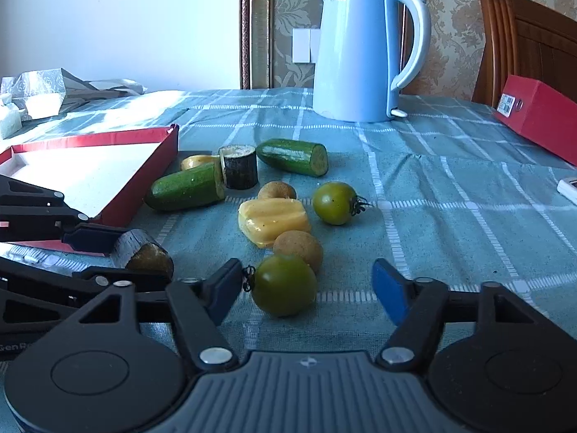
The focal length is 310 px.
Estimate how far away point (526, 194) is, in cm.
29.0
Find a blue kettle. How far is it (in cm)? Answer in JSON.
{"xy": [362, 51], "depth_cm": 44.1}
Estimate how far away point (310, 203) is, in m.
0.269
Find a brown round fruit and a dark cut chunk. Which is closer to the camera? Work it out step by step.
Brown round fruit: at (299, 246), depth ≈ 18.4 cm
Dark cut chunk: at (239, 166), depth ≈ 27.8 cm
Compare the depths: 18.4 < 27.8
Answer: brown round fruit
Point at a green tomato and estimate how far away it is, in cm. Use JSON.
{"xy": [283, 284], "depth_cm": 15.5}
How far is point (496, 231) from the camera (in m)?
0.235
